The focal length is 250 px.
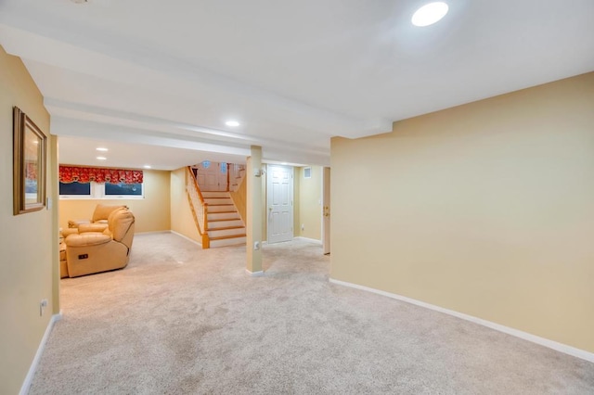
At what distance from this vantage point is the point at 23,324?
1.67 m

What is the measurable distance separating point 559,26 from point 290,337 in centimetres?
277

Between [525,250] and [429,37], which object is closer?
[429,37]

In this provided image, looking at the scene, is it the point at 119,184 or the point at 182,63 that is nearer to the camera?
the point at 182,63

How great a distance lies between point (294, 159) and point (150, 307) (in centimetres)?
322

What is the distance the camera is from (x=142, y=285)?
359 cm

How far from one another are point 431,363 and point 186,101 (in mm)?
2975

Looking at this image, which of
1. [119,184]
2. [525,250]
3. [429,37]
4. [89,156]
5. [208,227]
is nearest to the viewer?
[429,37]

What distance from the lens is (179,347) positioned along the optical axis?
6.98ft

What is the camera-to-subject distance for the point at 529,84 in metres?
2.09

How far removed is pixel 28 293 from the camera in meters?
1.77

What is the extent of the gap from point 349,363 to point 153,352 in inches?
62.1

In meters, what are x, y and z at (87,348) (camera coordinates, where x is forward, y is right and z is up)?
(2.12, -1.77, -1.27)

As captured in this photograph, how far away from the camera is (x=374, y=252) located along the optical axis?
3.29 metres

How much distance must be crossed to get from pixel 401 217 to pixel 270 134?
2.05 m

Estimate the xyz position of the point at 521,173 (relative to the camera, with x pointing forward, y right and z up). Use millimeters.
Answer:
(2225, 1983, 209)

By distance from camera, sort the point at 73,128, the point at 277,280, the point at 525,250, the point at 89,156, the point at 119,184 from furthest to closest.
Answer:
the point at 119,184, the point at 89,156, the point at 277,280, the point at 73,128, the point at 525,250

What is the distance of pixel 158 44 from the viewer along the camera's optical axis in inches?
58.2

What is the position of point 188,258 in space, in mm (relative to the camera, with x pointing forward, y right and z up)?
(5086, -2187, -1230)

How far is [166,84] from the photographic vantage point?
1.76 m

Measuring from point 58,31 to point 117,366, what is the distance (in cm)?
221

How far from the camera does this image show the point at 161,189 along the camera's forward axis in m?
8.20
